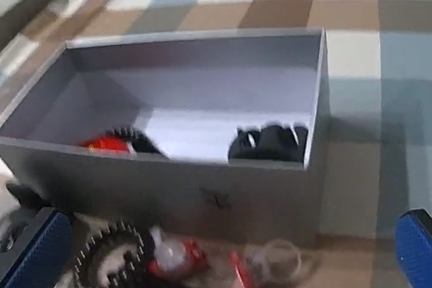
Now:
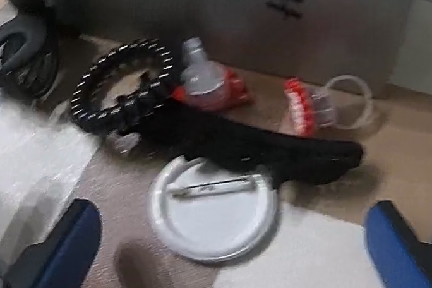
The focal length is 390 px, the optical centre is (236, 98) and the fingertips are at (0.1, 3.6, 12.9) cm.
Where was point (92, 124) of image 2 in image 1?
out of view
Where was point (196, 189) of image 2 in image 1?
out of view
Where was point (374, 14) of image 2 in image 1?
[290, 196]
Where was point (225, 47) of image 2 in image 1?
[184, 222]
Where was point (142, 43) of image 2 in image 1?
[121, 226]
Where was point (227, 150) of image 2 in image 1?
out of view
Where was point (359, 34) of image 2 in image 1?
[281, 210]
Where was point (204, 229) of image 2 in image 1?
out of view
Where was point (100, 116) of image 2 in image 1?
out of view
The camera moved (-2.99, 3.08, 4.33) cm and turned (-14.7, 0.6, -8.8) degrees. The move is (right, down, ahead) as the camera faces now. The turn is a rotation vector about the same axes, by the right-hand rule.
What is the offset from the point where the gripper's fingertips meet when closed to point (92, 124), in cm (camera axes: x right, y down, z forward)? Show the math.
In image 1: out of view, so can't triangulate
Depth by eye: about 13.3 cm
Right of the camera: about -5.2 cm
Down from the camera: about 0.9 cm
Offset = (right, down, depth) - fingertips = (-5.2, 0.9, 13.3) - (0.1, 3.6, 12.9) = (-5.3, -2.7, 0.4) cm
Between the fingers? no
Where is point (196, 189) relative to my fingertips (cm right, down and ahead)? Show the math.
In image 1: out of view, so can't triangulate
Depth by eye: about 13.1 cm
Right of the camera = (x - centre x) * depth / focal length = (196 - 236) * 13.1 / 390 = -1.3 cm
Down from the camera = (y - centre y) * depth / focal length = (189 - 98) * 13.1 / 390 = 3.1 cm
Offset = (right, down, depth) - fingertips = (-1.3, 3.1, 13.1) - (0.1, 3.6, 12.9) = (-1.4, -0.5, 0.2) cm
Between the fingers? yes
